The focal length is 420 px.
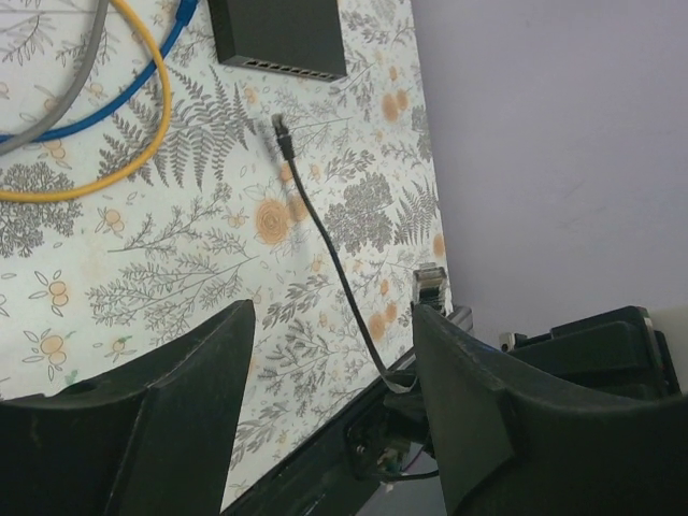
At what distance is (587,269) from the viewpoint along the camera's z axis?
2.080 feet

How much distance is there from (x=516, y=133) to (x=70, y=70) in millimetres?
583

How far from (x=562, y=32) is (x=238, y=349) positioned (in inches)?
25.76

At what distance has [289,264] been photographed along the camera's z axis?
0.438 meters

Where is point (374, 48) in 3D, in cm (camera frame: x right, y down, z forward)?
(5.2, -28.5, 56.2)

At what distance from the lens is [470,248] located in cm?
73.5

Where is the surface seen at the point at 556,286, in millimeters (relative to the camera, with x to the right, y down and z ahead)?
(352, 39, 669)

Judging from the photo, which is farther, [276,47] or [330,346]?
[330,346]

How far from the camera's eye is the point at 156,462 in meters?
0.072

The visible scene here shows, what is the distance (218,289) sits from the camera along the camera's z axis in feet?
1.217

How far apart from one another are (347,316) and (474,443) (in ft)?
1.406

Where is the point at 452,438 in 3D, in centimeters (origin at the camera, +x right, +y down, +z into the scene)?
(2.7, 4.2, 9.9)

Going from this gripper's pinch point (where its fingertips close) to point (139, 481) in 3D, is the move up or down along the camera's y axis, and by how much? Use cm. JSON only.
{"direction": "down", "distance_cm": 1.7}

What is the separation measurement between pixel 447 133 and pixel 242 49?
1.419 ft

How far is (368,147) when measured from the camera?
54.8cm

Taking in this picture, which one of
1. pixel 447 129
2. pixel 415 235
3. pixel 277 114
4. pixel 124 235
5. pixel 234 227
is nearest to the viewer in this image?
pixel 124 235

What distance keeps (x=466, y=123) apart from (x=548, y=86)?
12.8cm

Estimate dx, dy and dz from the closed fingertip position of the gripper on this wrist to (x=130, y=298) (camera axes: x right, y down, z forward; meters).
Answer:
(-0.151, 0.009, 0.162)

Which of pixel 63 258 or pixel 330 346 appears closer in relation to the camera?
pixel 63 258

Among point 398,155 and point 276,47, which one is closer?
point 276,47

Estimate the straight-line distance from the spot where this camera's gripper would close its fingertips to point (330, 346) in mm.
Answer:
346

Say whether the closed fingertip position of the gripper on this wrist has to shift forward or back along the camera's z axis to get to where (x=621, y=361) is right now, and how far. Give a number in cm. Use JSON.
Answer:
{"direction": "forward", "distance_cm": 4.0}

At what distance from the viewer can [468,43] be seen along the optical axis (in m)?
0.645

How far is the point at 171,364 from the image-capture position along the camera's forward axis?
0.088 metres

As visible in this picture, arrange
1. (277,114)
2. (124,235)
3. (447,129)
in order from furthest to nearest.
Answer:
(447,129) → (277,114) → (124,235)

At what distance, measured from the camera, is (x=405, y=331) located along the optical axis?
2.022 feet

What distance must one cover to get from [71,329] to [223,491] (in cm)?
22.2
